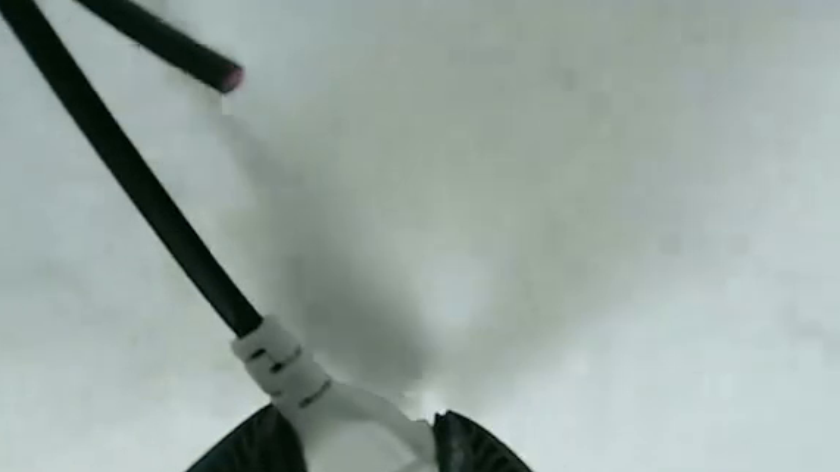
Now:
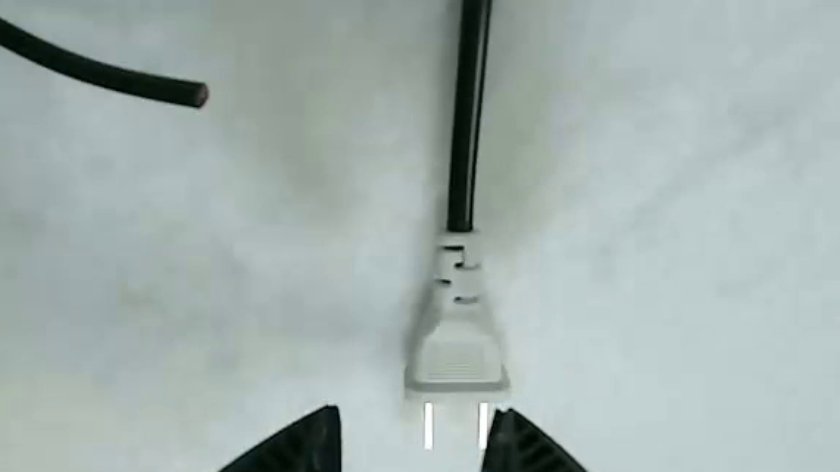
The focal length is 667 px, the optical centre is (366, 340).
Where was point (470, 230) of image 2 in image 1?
moved
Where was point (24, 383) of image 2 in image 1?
out of view
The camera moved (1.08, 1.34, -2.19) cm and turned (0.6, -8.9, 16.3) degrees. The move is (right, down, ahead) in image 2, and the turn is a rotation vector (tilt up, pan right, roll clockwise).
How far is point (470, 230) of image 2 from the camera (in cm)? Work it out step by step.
Match in image 1: it moved, so can't triangulate
Estimated depth: about 14.3 cm
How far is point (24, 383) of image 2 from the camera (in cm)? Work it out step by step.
Match in image 1: out of view, so can't triangulate
Estimated depth: about 16.5 cm
